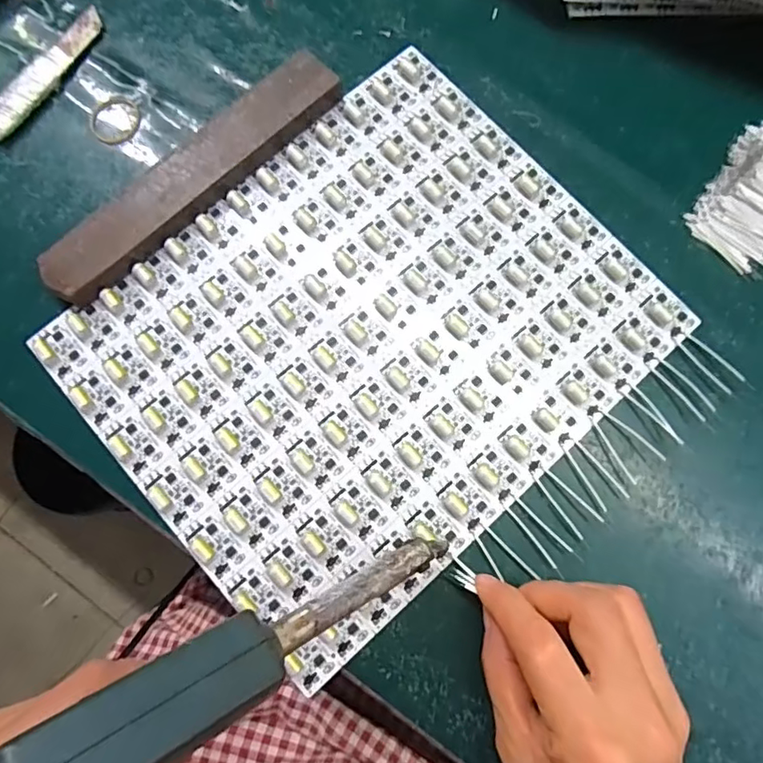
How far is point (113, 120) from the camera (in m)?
0.327
